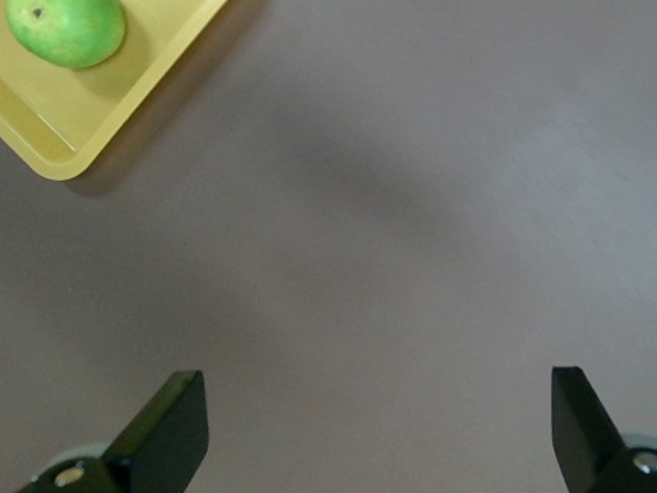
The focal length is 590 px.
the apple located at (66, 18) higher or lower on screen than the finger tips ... higher
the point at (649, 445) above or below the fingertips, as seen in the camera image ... below
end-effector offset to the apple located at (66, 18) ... left by 26cm, up by 14cm, forward by 31cm
